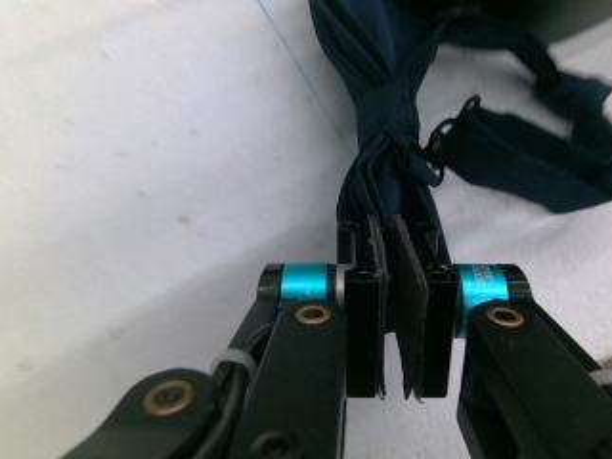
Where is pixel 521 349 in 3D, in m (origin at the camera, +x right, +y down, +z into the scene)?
(0.033, 0.018, 0.060)

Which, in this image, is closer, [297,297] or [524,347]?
[524,347]

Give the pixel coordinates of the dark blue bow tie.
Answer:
(396, 182)

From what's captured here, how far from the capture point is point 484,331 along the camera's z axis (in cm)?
6.5

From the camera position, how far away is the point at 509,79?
0.511ft

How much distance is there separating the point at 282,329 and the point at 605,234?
135 mm

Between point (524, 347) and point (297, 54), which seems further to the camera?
point (297, 54)

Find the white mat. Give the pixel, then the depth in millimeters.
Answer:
[108, 144], 148 millimeters

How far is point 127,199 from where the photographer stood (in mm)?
144

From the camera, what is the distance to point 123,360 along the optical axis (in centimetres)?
13.2

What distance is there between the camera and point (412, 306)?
0.082 meters

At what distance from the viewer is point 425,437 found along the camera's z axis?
0.126 m

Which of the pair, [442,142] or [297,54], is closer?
[442,142]

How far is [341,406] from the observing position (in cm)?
5.4

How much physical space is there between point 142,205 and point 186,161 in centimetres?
2.1

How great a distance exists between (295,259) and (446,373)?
69mm

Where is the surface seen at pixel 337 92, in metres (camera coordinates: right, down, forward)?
(0.012, -0.051, 0.154)

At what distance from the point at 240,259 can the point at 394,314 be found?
0.063 meters

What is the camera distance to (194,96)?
0.153m
